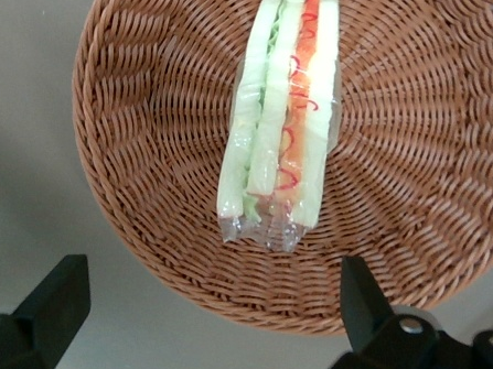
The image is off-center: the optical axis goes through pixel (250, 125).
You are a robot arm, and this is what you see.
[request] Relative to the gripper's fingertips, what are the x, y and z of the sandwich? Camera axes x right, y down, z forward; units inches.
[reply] [1.1, -2.2, 1.8]
